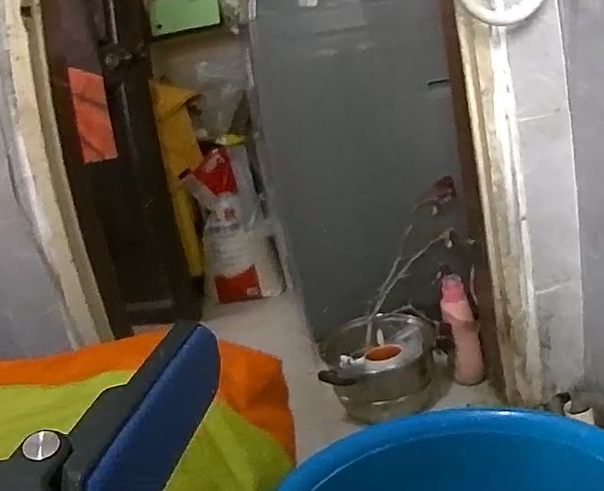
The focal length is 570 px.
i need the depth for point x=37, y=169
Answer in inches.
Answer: Roughly 31.8 in from the viewpoint.
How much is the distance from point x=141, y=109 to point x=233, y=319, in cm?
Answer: I'd say 67.5 cm.
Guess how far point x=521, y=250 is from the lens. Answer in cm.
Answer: 88.1 cm.
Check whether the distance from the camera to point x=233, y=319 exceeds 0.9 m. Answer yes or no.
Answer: Yes.
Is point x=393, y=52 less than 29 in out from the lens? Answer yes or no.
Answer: No.
